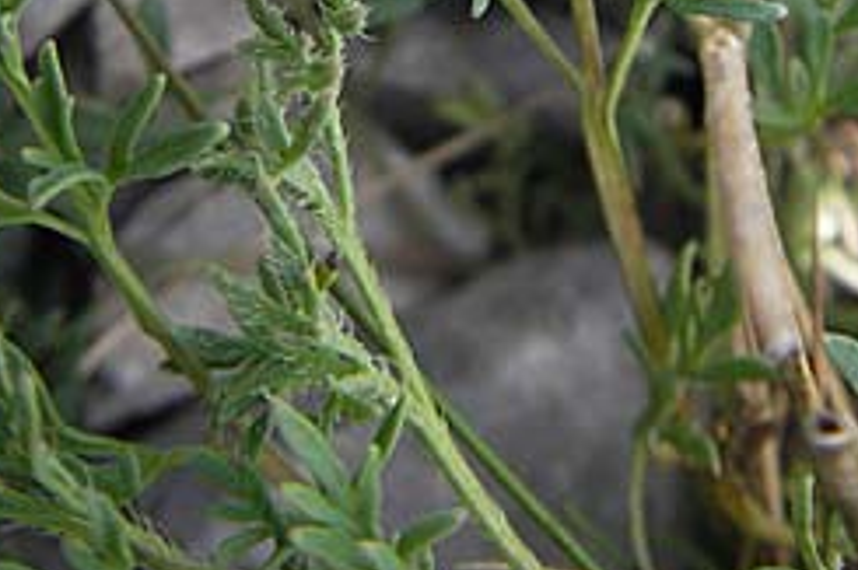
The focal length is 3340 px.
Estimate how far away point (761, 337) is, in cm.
29.1
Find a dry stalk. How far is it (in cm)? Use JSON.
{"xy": [796, 323], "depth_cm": 29.5}
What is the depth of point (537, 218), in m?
0.373
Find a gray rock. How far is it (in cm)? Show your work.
Location: (513, 400)
Opposite edges: (187, 543), (628, 351)
Apparent size = √((628 - 187)² + (543 - 351)²) = 481 px
Real size ≈ 5.0 cm
Distance from the camera = focal length · real size / apparent size = 3340 · 5.0 / 481 = 34.7 cm
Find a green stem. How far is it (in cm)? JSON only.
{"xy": [590, 50], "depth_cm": 29.0}
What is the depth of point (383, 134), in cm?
37.0
